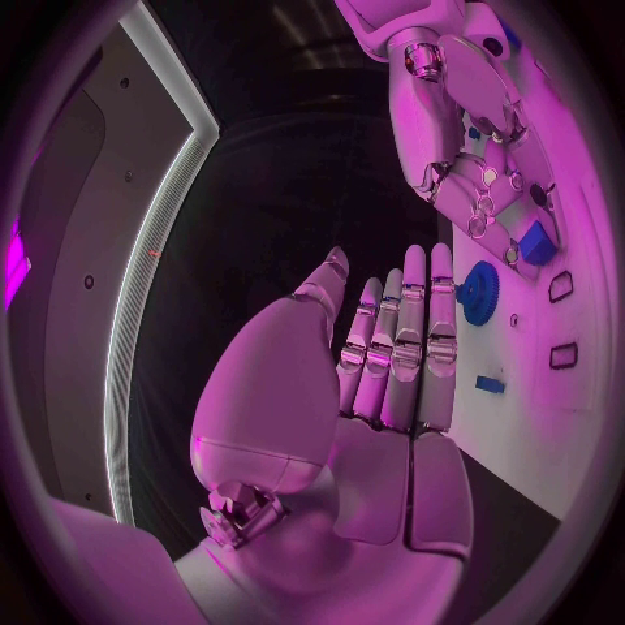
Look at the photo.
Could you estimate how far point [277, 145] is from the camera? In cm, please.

Estimated at 87.5 cm.

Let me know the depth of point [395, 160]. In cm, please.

Around 65.1 cm.

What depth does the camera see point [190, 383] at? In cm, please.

It's 73.0 cm away.

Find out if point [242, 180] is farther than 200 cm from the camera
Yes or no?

no

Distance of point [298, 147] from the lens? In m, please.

About 0.818 m from the camera.

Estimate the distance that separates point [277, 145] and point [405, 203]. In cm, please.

About 78.9 cm, straight-line.

